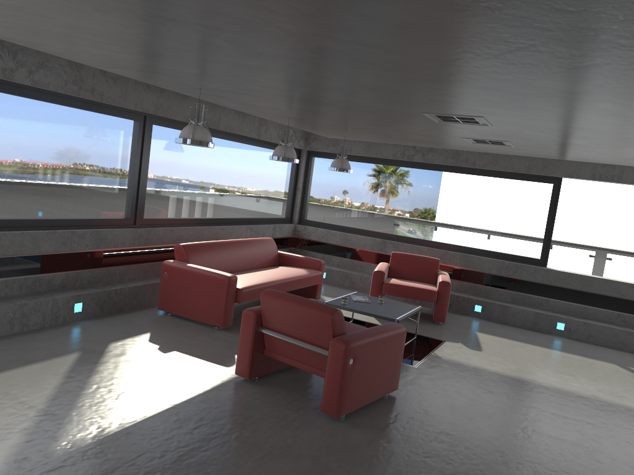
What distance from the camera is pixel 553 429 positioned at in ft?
15.9

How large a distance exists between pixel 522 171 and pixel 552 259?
295 centimetres

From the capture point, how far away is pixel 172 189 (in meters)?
7.84

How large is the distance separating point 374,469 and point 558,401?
275cm

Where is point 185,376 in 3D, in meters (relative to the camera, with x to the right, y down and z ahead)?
(-1.18, 1.25, 4.92)

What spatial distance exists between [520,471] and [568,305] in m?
5.51

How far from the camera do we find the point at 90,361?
4.99 meters

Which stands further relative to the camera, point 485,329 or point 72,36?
point 485,329

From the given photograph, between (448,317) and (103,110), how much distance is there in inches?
231

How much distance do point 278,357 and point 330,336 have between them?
71 cm

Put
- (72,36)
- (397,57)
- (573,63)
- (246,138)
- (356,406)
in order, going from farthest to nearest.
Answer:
1. (246,138)
2. (356,406)
3. (72,36)
4. (397,57)
5. (573,63)

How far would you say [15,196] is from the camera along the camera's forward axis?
225 inches

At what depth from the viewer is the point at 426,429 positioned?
449 cm

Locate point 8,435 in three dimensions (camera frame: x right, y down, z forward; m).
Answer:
(-2.00, 1.28, 3.56)

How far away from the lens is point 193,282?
656cm

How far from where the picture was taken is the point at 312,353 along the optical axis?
4.67 metres

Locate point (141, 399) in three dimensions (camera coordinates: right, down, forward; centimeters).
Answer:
(-139, 128, 435)

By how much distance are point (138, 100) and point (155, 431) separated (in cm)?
438

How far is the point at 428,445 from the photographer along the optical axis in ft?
13.8

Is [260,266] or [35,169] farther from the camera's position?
[260,266]

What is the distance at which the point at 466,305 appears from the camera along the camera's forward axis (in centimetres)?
915

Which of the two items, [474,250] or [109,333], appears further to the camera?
[474,250]

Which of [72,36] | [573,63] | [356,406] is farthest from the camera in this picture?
[356,406]
